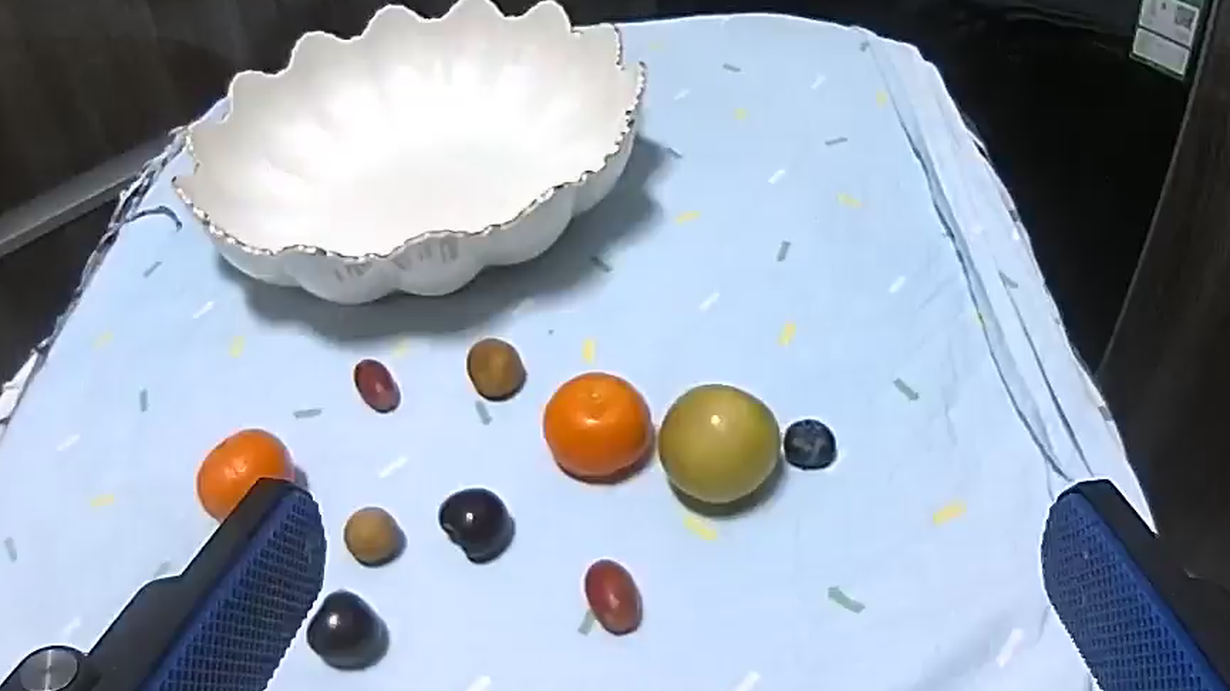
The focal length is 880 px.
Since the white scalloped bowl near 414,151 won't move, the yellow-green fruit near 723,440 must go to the left in the image to meet it.
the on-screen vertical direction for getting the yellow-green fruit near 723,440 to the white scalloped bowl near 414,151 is up
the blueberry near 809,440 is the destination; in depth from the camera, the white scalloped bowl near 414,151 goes closer
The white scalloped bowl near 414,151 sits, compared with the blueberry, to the left in the photo.
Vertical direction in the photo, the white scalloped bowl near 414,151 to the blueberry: down.
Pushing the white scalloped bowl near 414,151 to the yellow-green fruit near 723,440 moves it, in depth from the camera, closer
